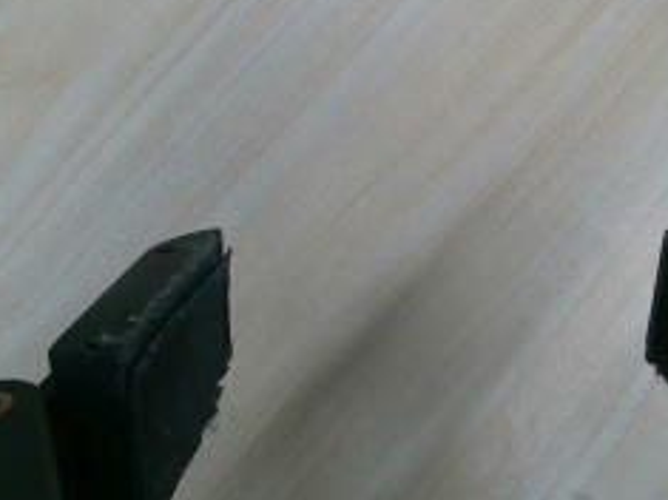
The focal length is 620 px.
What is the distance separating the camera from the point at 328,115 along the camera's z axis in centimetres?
15.4

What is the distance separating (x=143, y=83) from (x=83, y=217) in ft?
0.118

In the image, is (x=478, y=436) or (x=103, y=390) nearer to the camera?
(x=103, y=390)

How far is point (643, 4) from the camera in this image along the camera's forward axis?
154 mm

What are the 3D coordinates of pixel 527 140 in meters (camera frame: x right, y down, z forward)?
(0.049, -0.028, 0.152)

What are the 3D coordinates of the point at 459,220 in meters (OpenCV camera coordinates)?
(0.031, -0.007, 0.150)

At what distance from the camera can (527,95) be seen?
0.153 metres

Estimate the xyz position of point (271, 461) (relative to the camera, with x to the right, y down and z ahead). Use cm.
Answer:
(-1.4, 4.9, 14.7)

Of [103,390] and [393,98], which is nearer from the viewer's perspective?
[103,390]

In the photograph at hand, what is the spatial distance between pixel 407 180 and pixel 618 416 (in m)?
0.077

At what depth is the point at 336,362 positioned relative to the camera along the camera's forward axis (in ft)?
0.486

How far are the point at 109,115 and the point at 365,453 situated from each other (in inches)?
4.05

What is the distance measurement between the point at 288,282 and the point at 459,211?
0.148 ft

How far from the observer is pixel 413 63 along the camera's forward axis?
155 mm

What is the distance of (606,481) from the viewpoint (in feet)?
0.469

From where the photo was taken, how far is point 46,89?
0.157m

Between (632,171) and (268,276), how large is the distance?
95 millimetres

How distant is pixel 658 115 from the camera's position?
0.151 meters

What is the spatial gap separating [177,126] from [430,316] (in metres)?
0.078

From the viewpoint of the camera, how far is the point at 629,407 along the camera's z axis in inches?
5.68
